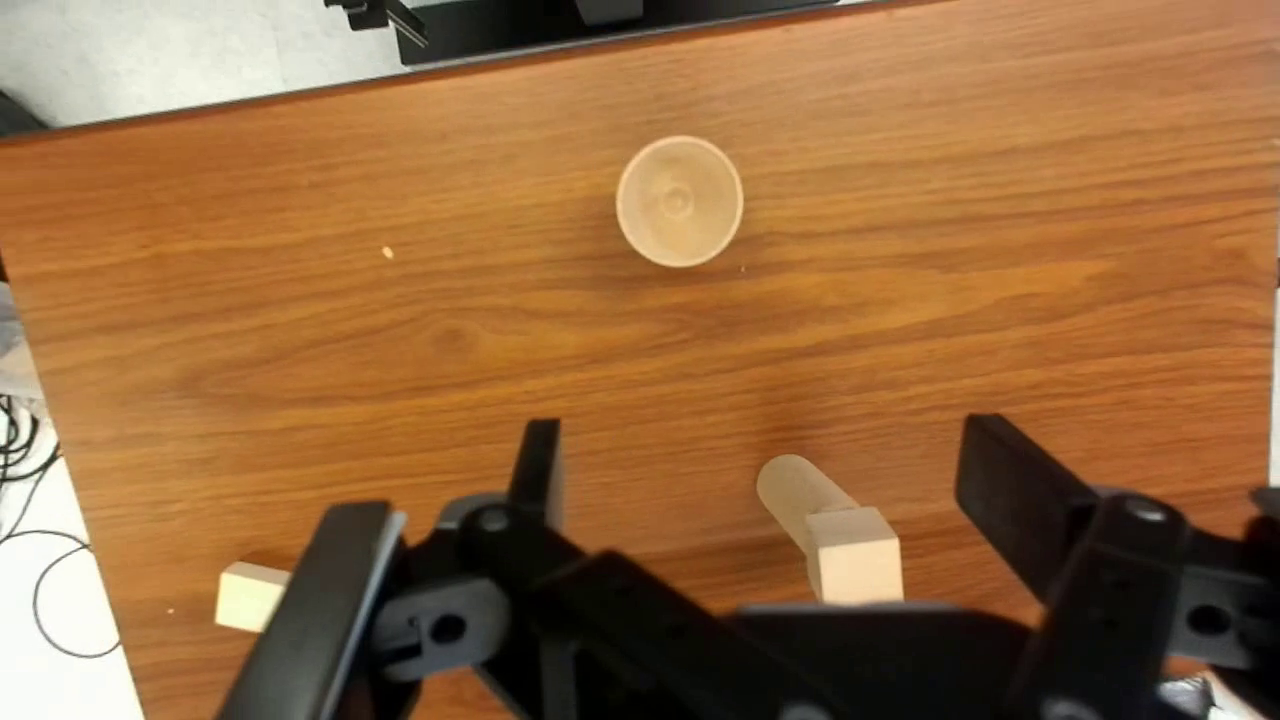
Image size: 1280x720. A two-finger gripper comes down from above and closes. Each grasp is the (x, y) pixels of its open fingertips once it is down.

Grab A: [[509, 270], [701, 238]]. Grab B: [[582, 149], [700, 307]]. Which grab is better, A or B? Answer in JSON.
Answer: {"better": "B", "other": "finger_hits_object"}

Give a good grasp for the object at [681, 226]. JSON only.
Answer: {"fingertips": [[637, 274], [719, 123]]}

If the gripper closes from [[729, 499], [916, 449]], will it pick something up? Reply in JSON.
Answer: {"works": false, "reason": "misses"}

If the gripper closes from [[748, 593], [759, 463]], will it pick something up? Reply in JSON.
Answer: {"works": false, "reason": "misses"}

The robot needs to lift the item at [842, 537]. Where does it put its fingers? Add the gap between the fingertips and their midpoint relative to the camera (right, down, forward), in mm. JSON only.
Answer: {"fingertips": [[827, 599], [841, 469]], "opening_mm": 61, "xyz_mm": [82, 74, 313]}

